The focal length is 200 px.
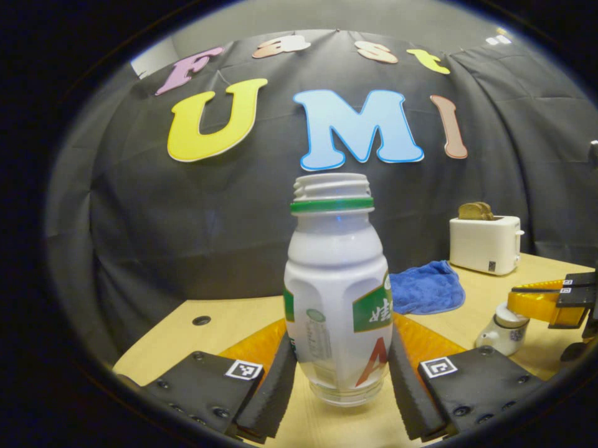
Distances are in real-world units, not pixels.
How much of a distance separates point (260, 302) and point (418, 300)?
1.160 ft

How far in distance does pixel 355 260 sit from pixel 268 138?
1.400 feet

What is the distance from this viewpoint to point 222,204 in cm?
41.8

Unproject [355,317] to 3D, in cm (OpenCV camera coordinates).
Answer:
(2.3, 4.6, 7.4)

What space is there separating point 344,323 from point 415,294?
315 mm

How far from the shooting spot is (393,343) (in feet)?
0.27

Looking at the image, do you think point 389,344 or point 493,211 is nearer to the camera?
point 389,344

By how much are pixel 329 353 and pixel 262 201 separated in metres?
0.38

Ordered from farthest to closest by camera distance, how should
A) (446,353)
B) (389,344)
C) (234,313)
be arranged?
1. (234,313)
2. (389,344)
3. (446,353)

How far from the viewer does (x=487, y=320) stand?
0.535 feet

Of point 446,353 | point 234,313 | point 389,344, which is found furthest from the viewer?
point 234,313

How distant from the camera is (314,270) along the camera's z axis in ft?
0.26

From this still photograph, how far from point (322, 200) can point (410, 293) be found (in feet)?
1.11

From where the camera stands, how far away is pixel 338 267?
0.08m

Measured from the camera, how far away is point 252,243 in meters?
0.43

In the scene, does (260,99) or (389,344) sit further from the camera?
(260,99)

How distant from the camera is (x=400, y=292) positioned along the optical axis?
314 millimetres

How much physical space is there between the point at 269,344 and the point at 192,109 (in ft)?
2.05

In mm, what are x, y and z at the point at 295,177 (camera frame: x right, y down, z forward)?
(-10, -114, 417)

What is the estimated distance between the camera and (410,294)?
30.2 centimetres

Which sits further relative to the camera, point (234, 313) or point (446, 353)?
point (234, 313)

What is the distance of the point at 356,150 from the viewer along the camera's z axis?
414 millimetres

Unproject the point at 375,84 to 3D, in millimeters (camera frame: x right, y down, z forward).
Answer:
(198, -480, 415)
